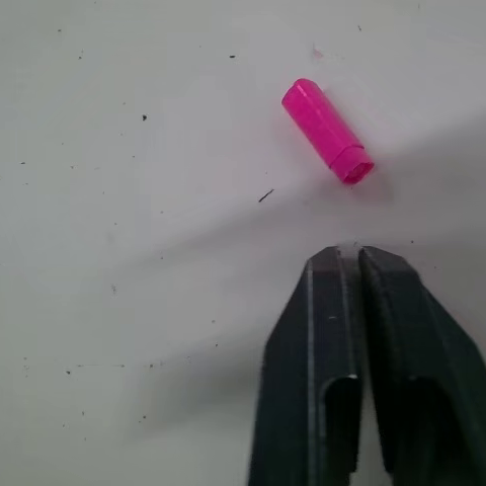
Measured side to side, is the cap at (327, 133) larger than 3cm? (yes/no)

no

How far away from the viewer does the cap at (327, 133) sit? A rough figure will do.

10cm

